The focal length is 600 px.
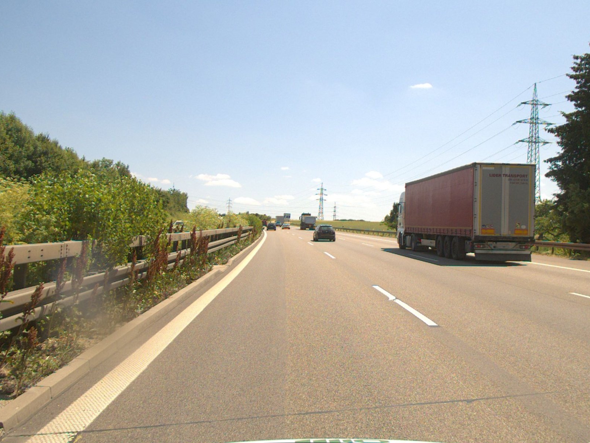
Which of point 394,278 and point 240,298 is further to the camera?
point 394,278

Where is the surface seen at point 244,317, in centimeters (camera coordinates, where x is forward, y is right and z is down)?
(989, -83, 152)

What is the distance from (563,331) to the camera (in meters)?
8.82

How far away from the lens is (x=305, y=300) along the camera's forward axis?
483 inches

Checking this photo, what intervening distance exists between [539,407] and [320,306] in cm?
643

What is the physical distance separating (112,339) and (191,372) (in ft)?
4.83

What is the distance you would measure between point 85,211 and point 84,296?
1348 mm

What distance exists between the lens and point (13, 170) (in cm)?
6077

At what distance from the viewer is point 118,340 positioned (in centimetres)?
728

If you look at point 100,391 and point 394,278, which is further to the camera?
point 394,278

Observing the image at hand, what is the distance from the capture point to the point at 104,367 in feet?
21.1

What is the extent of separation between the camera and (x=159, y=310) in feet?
31.7

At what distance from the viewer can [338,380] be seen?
592 centimetres

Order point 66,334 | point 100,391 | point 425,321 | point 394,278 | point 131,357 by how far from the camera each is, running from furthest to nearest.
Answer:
point 394,278, point 425,321, point 66,334, point 131,357, point 100,391

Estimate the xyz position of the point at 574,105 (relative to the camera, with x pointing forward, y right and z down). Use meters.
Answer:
(37.79, 17.97, -7.11)

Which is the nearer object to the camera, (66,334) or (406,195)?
(66,334)

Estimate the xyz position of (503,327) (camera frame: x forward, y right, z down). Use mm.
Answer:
(9167, 3230, 1569)

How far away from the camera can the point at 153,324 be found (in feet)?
29.4

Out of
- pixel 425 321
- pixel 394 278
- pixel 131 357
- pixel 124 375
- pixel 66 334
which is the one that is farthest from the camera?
pixel 394 278

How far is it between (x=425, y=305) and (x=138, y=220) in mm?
5727

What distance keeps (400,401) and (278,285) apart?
10068 millimetres

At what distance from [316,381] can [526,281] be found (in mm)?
13039

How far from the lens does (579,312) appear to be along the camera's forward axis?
10874 millimetres
